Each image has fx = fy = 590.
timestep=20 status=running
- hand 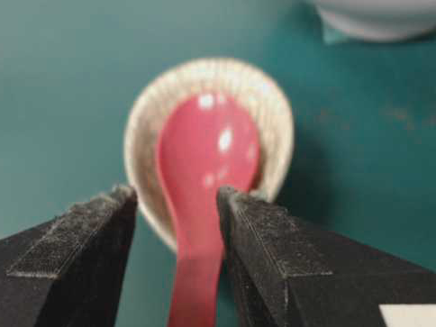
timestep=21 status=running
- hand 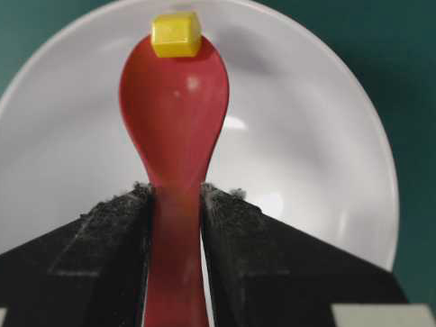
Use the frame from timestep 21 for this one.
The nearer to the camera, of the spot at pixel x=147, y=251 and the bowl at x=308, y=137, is the spot at pixel x=147, y=251.
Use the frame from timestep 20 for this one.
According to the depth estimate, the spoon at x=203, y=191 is 21.7 cm from the camera.
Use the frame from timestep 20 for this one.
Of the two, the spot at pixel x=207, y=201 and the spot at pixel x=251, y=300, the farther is the spot at pixel x=207, y=201.
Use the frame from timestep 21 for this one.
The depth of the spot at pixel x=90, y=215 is 12.0 cm.
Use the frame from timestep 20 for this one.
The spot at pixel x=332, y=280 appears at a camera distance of 8.4 cm.
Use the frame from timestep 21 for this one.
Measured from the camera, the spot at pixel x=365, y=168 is 20.5 cm away.
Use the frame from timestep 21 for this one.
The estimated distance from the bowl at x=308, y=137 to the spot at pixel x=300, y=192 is 2.5 cm.
